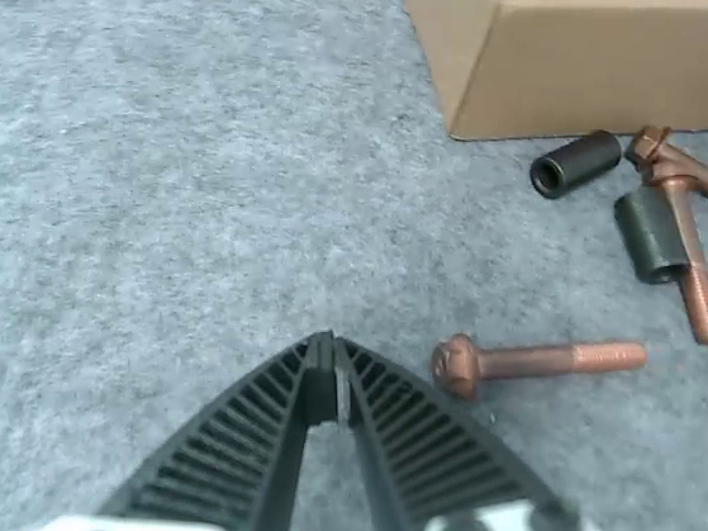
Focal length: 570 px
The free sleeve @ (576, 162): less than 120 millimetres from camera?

No

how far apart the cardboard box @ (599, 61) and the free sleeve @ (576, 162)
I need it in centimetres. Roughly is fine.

4 centimetres

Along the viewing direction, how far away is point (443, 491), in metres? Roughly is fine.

0.08 metres

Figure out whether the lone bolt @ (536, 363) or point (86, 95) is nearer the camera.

The lone bolt @ (536, 363)

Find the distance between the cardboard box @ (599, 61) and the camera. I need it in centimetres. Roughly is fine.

21 centimetres

